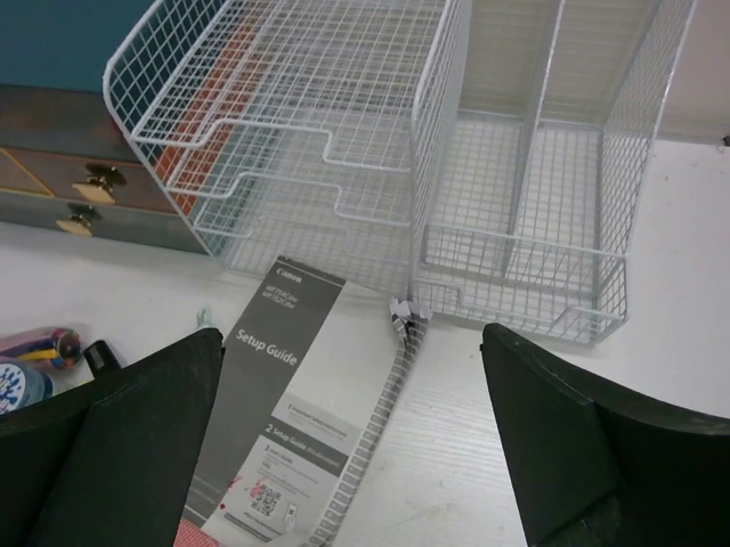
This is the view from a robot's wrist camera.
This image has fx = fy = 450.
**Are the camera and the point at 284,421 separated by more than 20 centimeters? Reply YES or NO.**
YES

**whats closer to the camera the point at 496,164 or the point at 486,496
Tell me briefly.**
I'd say the point at 486,496.

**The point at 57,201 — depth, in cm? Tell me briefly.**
The depth is 49.6 centimeters.

